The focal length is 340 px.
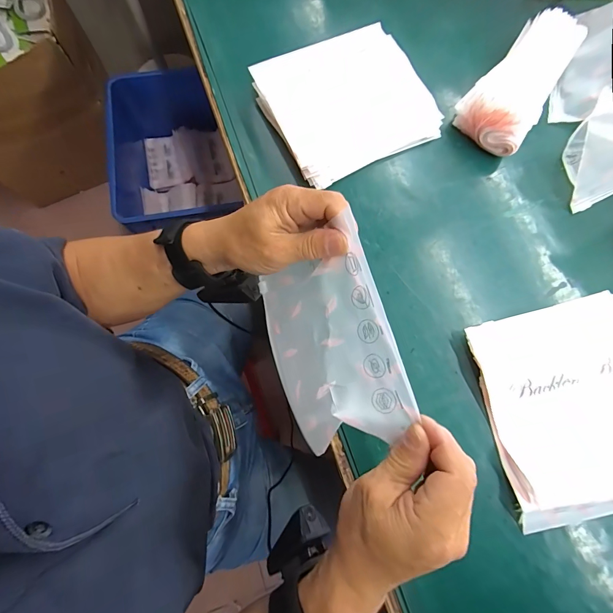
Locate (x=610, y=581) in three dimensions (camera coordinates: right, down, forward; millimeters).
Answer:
(295, 266, 348)

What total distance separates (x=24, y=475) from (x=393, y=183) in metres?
0.435

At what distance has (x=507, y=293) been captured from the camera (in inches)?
15.95

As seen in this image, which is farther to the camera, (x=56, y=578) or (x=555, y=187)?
(x=555, y=187)

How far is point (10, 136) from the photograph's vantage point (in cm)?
89.6

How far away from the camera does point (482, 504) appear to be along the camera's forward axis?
1.164ft

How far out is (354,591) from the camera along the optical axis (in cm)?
24.1

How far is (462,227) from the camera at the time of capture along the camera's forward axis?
1.369ft

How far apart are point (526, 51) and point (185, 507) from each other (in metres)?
0.653

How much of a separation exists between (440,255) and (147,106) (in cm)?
110.4

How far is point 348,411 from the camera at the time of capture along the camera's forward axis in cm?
26.0

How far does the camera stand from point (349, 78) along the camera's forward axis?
1.424 ft

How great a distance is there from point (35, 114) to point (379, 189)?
976 millimetres

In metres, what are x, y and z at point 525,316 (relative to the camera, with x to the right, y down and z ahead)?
(0.243, 0.010, 0.387)

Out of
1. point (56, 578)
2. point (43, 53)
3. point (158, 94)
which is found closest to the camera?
point (56, 578)

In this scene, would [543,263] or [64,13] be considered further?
[64,13]

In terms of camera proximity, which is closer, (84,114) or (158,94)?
(84,114)

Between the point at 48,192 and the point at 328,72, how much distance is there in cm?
119.3

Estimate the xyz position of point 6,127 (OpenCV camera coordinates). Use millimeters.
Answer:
(-795, -475, 863)

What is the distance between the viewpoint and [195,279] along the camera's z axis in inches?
12.68

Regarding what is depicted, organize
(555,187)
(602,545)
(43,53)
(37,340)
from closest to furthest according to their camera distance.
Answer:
(37,340), (602,545), (555,187), (43,53)

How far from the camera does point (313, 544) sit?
30.8 cm

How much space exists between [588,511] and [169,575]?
0.398m
